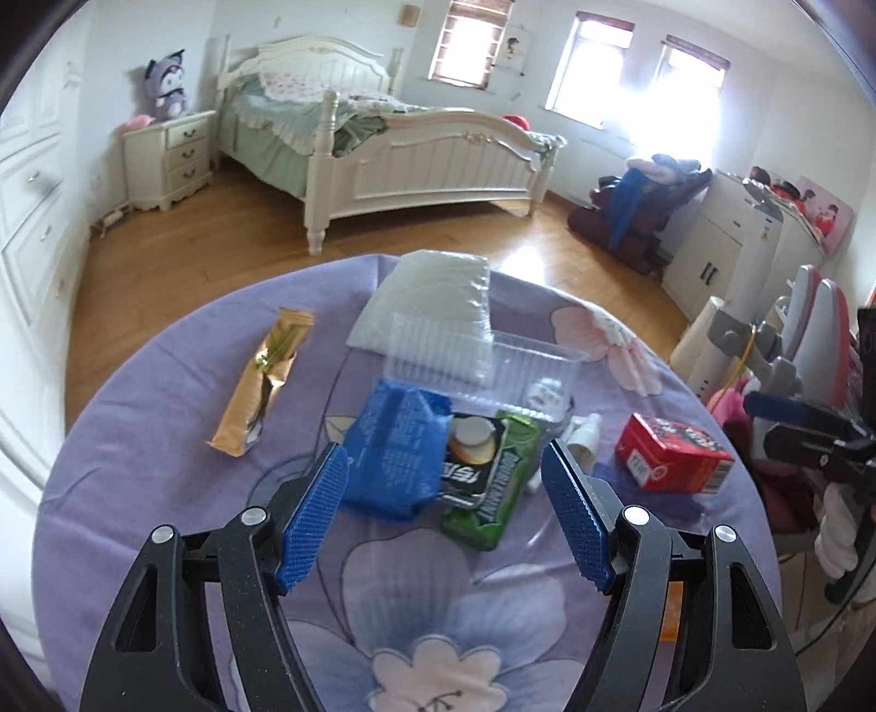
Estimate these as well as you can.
<question>To group a napkin with the gold wrapper, which side of the photo, right or left, should it be placed on?</question>
<answer>left</answer>
<question>Relative to the gold wrapper, is steering to the right a move away from or toward it?</question>
<answer>away from</answer>
<question>Is the red carton near (667, 455) closer to the image's right edge than to its left edge?</question>
<answer>yes</answer>
